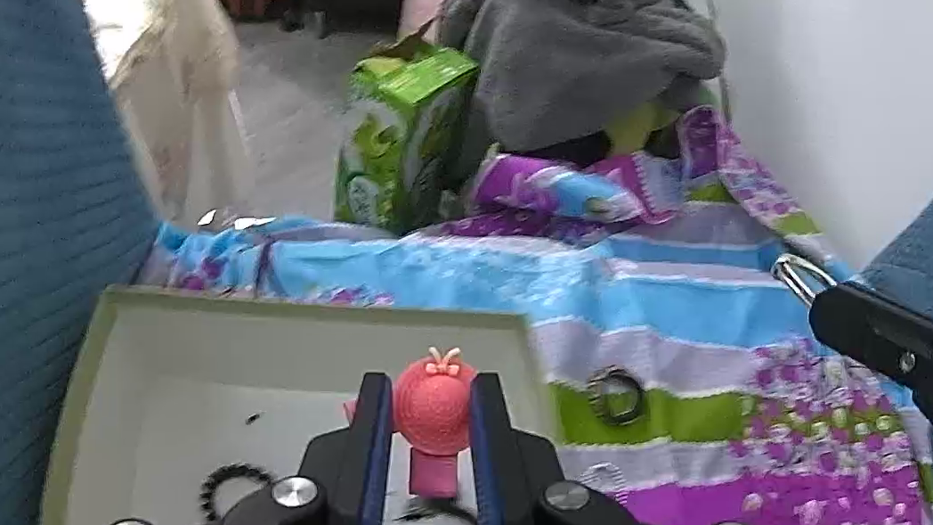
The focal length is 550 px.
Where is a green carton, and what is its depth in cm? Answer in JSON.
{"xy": [407, 91], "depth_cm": 72.9}
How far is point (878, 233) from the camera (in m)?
0.54
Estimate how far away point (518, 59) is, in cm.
70.9
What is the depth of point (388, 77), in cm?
74.0
